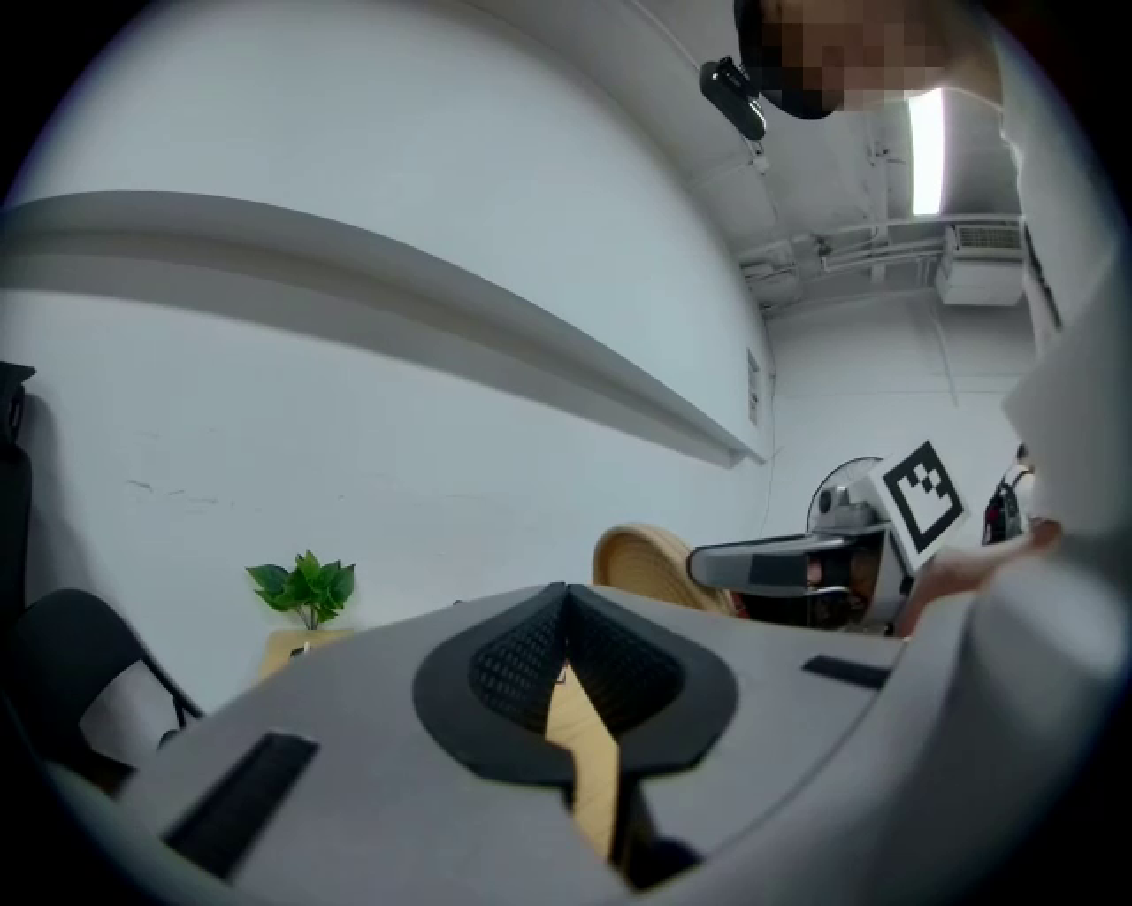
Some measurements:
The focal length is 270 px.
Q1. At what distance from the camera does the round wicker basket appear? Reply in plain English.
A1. In camera coordinates, the round wicker basket has a depth of 228 mm.

